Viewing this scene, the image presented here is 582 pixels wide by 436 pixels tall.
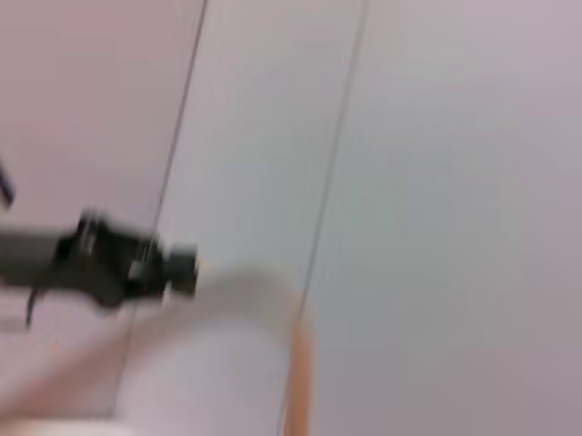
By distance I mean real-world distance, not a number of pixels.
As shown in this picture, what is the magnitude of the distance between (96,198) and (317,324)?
431 mm

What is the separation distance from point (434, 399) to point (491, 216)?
0.551ft

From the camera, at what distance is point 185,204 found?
79.8 centimetres

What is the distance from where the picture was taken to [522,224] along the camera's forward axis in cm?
45.4

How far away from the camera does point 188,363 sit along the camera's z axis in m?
0.758

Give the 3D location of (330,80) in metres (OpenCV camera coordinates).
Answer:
(0.038, -0.157, 0.623)

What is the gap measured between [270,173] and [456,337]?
30.8 centimetres

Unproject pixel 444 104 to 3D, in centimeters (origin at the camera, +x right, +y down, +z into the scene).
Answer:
(13.7, -10.7, 51.5)

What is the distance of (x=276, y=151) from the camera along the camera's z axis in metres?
0.676

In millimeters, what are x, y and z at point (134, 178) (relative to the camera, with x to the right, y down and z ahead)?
(-256, -64, 869)

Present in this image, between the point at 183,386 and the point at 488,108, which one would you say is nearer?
the point at 488,108

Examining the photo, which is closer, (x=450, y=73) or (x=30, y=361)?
(x=450, y=73)

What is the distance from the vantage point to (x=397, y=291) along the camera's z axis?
0.528 meters

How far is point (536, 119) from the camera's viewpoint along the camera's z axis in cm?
45.6

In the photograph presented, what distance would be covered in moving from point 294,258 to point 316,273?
0.147ft

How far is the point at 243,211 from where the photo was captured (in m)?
0.713

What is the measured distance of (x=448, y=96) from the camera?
20.19 inches

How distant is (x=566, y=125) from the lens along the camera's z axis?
1.444ft

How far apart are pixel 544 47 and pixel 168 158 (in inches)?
23.53

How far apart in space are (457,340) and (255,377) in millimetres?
277

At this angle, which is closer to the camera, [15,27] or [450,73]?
[450,73]
